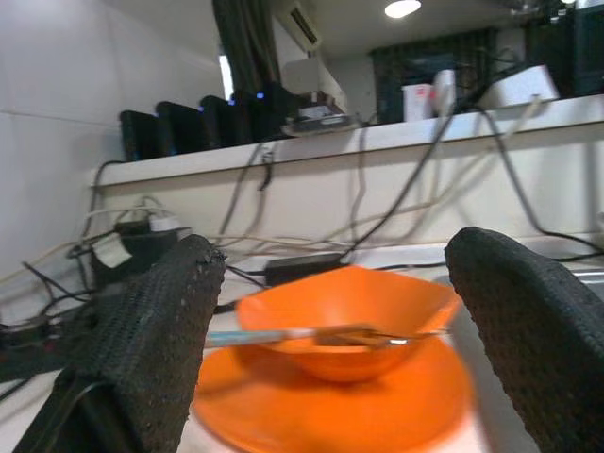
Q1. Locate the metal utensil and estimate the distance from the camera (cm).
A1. (310, 332), 30.9 centimeters

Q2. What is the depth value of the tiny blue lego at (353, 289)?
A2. This photo doesn't show any tiny blue lego.

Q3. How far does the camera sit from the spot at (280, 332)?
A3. 28.8 centimeters, roughly.

